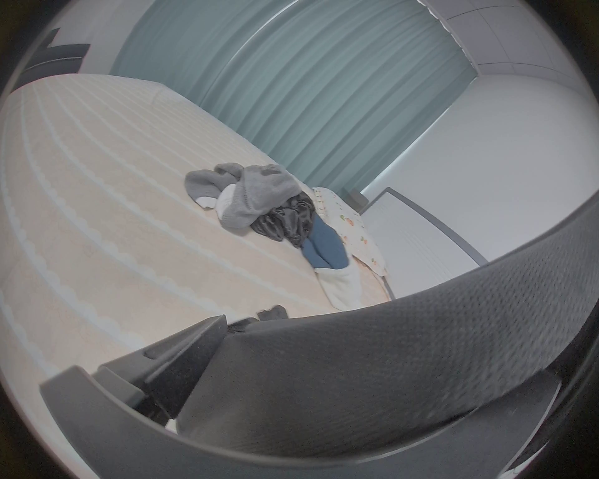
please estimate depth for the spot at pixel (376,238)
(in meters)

1.004 meters

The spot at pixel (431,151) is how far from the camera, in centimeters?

98.5 centimeters

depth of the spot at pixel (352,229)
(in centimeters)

71.8 centimeters

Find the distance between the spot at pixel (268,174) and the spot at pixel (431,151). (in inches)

56.3 inches

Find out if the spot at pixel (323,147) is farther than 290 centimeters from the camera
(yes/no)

No

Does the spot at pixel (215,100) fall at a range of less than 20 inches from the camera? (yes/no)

No

